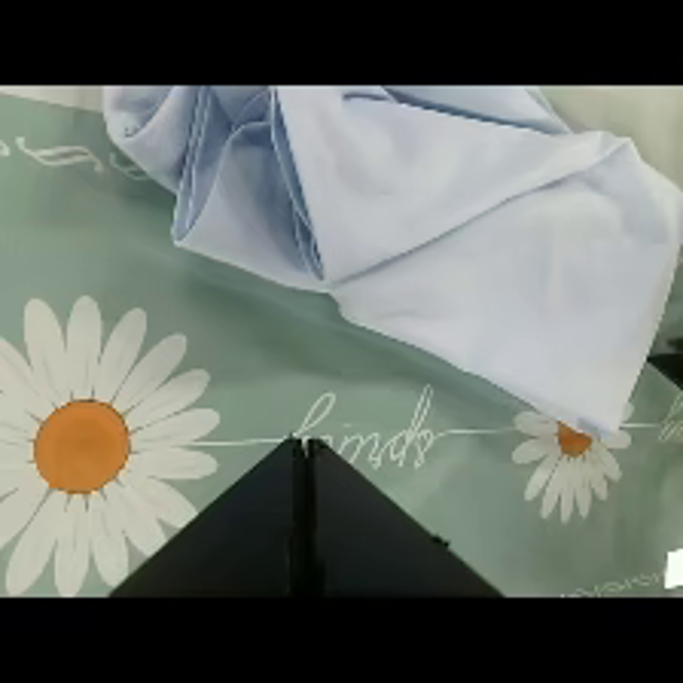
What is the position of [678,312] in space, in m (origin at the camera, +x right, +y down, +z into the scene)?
(0.242, -0.028, 0.493)

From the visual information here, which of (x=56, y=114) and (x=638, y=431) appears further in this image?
(x=638, y=431)

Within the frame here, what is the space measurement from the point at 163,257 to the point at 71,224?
0.128ft

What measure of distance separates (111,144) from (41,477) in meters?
0.133

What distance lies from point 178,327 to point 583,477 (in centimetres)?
29.5

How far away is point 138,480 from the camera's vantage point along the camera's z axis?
0.304 metres

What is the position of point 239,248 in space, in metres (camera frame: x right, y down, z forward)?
(-0.031, -0.042, 0.290)

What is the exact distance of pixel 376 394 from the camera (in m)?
0.372

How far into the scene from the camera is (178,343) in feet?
1.019

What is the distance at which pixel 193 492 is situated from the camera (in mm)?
318

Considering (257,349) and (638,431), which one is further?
(638,431)

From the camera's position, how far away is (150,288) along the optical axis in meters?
0.302

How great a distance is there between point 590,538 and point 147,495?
30.9 centimetres

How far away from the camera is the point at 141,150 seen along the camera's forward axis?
0.289 meters

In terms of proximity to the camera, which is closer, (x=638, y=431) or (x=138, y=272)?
(x=138, y=272)

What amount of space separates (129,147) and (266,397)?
0.404 feet

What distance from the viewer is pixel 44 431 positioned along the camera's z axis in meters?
0.282

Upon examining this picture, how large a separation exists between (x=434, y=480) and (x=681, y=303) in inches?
9.01

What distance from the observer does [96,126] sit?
28.6cm

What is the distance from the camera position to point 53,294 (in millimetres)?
281

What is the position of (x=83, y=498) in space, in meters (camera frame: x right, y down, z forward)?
(-0.094, 0.058, 0.292)
